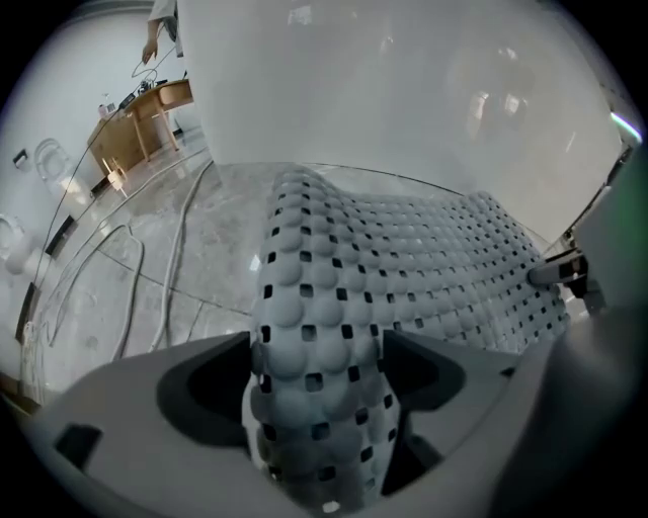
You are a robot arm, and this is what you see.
sensor-to-point (405,152) distance ... 27.9 centimetres
point (320,121) depth value ... 25.8 centimetres
depth at point (440,172) ... 29.1 centimetres
point (405,152) to point (320,121) straight line ... 19.8 centimetres
